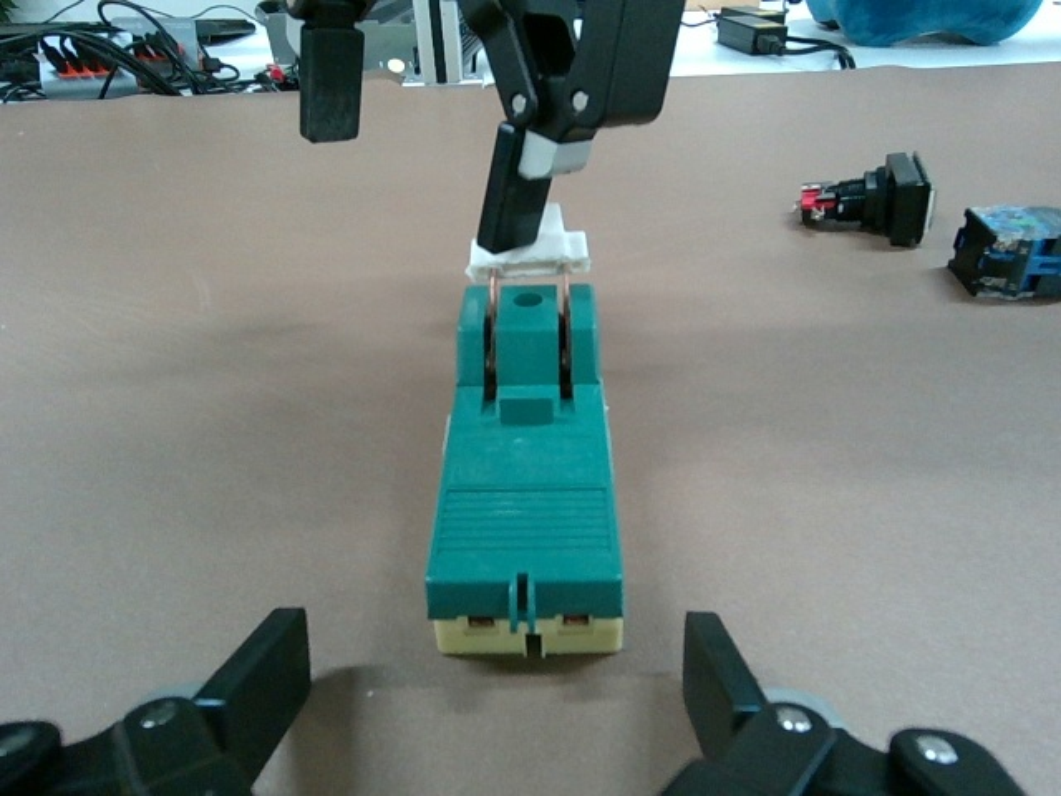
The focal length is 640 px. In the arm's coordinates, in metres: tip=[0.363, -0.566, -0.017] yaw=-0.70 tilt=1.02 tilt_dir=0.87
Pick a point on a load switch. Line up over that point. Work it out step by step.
Load switch: pixel (528, 499)
Going straight down, the gripper lands at: (495, 648)
Offset right in the image ≈ 0.010 m
Offset up in the image ≈ 0.012 m
Image right, in the arm's axes = (cos(yaw), sin(yaw)) = (cos(-0.70), sin(-0.70)) = (0.765, -0.644)
Image up, in the arm's axes = (-sin(yaw), cos(yaw)) = (0.644, 0.765)
Move = offset right * image right + offset up * image up = 0.010 * (0.765, -0.644) + 0.012 * (0.644, 0.765) = (0.015, 0.003) m
Target = tip + move = (0.363, -0.566) + (0.015, 0.003) = (0.378, -0.563) m
Length of the move = sqrt(0.015^2 + 0.003^2) = 0.015 m
Lined up to begin with (within 0.02 m)? 0.015 < 0.02, so yes
